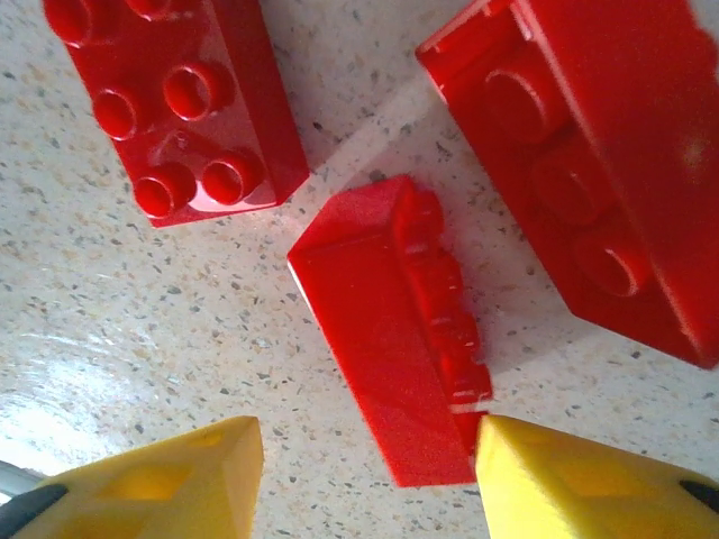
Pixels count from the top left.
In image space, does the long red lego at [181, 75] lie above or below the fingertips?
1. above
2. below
1
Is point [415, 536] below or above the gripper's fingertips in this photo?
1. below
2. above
1
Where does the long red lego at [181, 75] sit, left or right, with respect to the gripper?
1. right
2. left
2
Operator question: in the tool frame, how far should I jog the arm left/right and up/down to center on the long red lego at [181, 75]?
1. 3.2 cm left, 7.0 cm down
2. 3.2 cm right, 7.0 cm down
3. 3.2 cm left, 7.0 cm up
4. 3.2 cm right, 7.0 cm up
3
